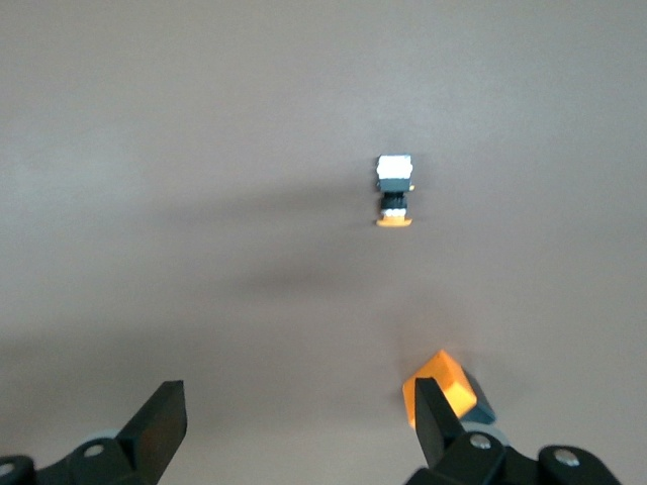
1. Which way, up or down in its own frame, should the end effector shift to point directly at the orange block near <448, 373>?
down
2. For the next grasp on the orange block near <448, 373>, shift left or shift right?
right
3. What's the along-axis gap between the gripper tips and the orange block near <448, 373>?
26.6 centimetres
